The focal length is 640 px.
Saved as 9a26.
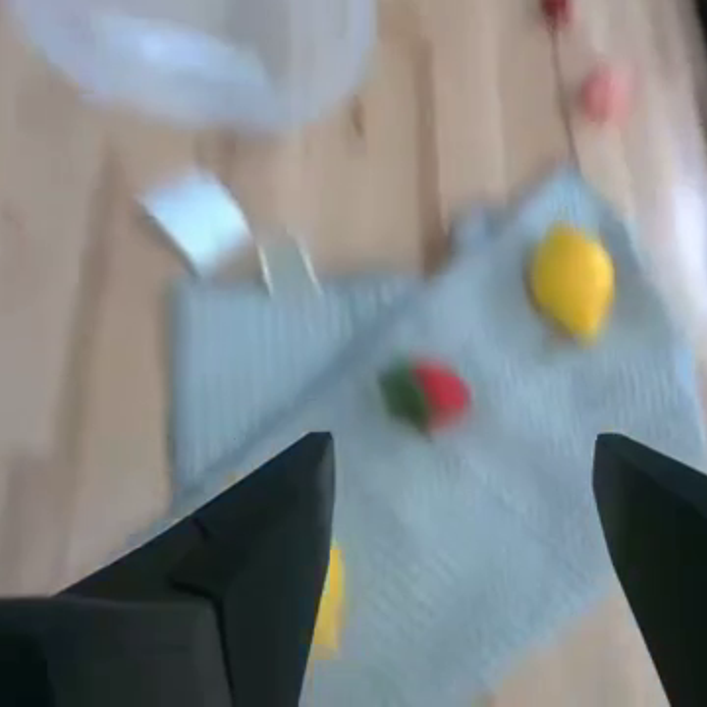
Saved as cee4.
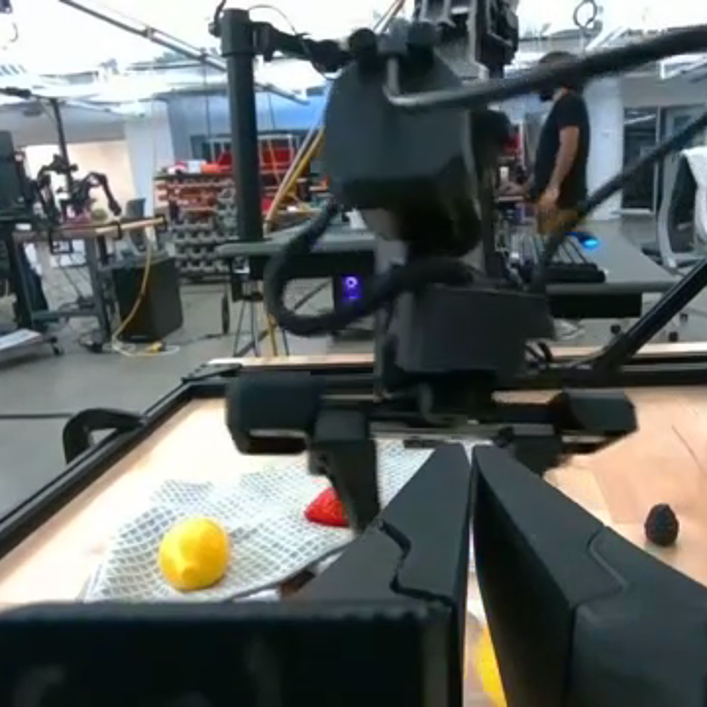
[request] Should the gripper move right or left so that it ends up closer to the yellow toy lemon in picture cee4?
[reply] left
